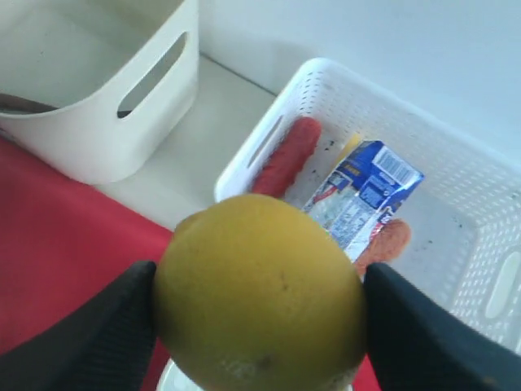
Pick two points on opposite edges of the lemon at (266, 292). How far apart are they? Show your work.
Physical size ~ 5.3 cm
Edges: (155, 292), (362, 292)
Size in the image = 362 - 155 = 207 px
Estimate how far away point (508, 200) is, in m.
0.32
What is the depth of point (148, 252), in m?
0.33
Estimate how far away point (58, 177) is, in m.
0.35
